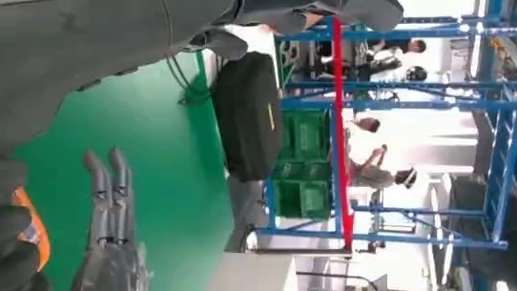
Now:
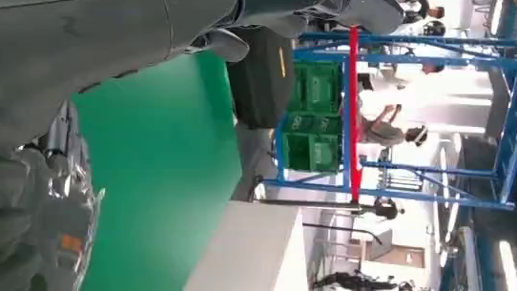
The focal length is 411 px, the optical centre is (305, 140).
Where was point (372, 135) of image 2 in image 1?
[362, 179]
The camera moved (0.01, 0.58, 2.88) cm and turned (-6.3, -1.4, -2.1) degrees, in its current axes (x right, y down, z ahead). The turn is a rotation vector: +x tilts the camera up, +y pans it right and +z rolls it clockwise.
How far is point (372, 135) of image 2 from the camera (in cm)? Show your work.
Same point in image 1: (362, 179)
Lens distortion: small
Corrected for the turn = (362, 179) rotated by (6.3, 1.4, 2.1) degrees = (371, 136)
Disparity in x = 371 - 372 = -1 px, too small to triangulate
Depth by eye ≈ 399.0 cm
